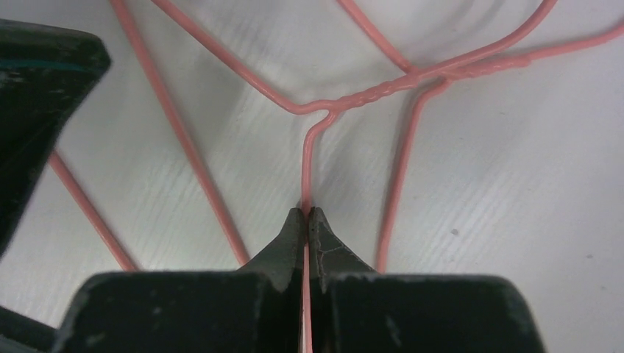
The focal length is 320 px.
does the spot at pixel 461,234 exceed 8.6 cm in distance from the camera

yes

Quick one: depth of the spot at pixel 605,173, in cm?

14.4 cm

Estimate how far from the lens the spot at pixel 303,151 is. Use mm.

144 mm

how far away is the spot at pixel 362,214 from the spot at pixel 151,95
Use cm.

10.9 cm

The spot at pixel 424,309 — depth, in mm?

32 mm

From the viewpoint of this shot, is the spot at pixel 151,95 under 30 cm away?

yes

